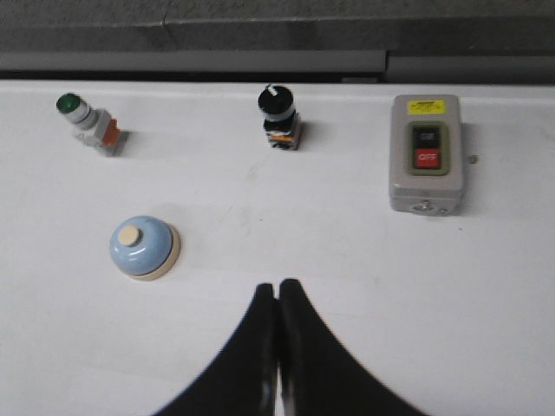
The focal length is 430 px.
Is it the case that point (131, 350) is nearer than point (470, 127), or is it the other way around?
point (131, 350)

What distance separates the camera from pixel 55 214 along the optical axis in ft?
1.53

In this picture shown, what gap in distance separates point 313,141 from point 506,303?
22.8 cm

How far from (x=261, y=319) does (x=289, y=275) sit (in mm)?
301

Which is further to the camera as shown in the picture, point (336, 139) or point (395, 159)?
point (336, 139)

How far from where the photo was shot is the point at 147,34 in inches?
17.72

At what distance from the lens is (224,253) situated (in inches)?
16.08

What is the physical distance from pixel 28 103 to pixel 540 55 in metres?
0.58

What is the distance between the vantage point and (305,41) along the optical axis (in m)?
0.42

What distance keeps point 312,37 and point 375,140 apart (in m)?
0.12

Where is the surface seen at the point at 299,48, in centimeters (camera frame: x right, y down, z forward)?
(2.5, -15.1, 43.3)

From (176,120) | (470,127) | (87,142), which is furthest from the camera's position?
(176,120)

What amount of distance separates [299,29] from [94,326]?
34.0cm

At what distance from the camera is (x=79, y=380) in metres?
0.38

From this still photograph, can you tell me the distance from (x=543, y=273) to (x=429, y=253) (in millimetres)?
87

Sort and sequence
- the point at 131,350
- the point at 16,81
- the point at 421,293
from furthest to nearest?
the point at 16,81 > the point at 131,350 > the point at 421,293

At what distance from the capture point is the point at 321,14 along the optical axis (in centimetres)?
40.0

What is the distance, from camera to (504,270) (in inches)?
13.98

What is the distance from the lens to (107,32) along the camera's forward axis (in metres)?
0.46

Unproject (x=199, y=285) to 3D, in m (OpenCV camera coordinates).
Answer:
(-0.070, 0.082, 0.398)

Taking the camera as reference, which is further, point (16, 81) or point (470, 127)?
point (16, 81)

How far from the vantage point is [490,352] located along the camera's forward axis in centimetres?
32.9

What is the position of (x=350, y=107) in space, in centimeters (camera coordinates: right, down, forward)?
(8.2, -9.8, 46.0)
